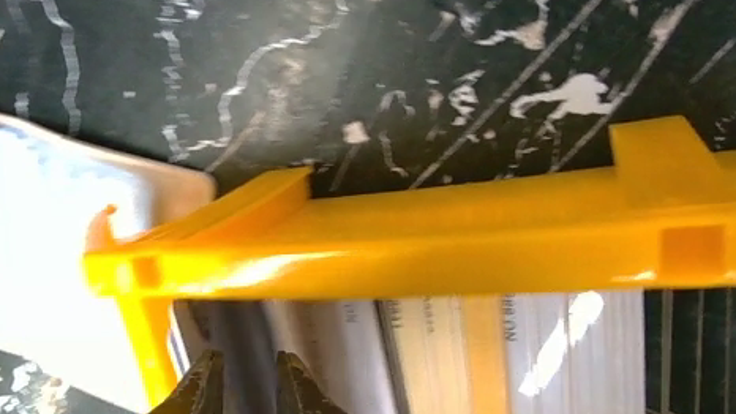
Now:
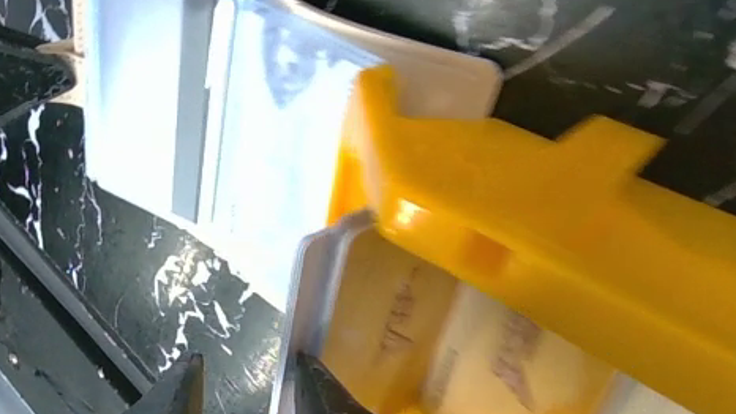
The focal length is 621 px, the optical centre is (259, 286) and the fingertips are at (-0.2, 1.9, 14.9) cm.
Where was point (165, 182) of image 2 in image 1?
out of view
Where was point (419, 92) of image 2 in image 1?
[167, 202]
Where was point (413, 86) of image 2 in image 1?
[162, 198]
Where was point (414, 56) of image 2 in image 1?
[148, 170]
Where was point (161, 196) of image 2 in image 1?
out of view
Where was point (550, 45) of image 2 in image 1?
[234, 141]
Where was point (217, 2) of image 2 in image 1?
out of view
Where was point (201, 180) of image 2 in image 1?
out of view
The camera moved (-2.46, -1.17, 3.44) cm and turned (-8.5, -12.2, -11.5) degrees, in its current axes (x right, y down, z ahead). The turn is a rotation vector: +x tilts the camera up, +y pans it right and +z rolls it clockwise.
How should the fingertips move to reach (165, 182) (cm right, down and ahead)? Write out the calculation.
Match in image 1: out of view, so can't triangulate
Depth ≈ 23.2 cm
Right of the camera = (x - centre x) · depth / focal length = (165 - 259) · 23.2 / 621 = -3.5 cm
Down from the camera = (y - centre y) · depth / focal length = (182 - 286) · 23.2 / 621 = -3.9 cm
From the fingertips = (right, down, depth) - fingertips = (-3.5, -3.9, 23.2) - (-0.2, 1.9, 14.9) = (-3.3, -5.8, 8.3) cm
Would the fingertips close on that exact spot? no
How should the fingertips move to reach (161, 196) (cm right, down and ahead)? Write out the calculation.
Match in image 1: out of view, so can't triangulate
Depth ≈ 23.7 cm
Right of the camera = (x - centre x) · depth / focal length = (161 - 259) · 23.7 / 621 = -3.7 cm
Down from the camera = (y - centre y) · depth / focal length = (196 - 286) · 23.7 / 621 = -3.4 cm
From the fingertips = (right, down, depth) - fingertips = (-3.7, -3.4, 23.7) - (-0.2, 1.9, 14.9) = (-3.5, -5.3, 8.8) cm
Would the fingertips close on that exact spot? no
